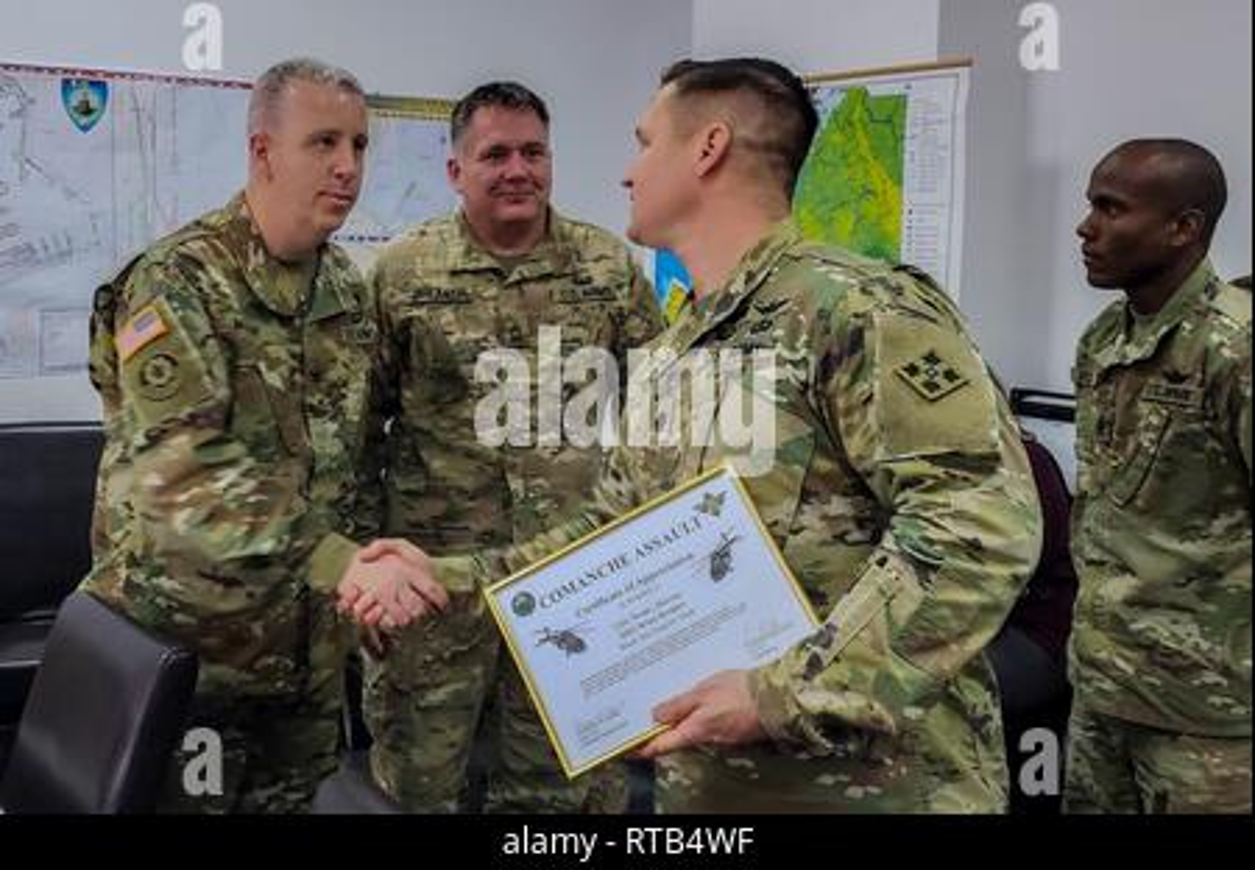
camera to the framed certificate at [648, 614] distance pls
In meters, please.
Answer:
Roughly 2.10 m.
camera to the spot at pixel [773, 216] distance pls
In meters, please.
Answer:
Roughly 2.25 m.
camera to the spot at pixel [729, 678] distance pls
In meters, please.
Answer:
Roughly 2.05 m.
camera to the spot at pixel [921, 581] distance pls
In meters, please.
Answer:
Roughly 2.00 m.
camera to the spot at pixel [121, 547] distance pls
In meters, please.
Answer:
Roughly 2.79 m.
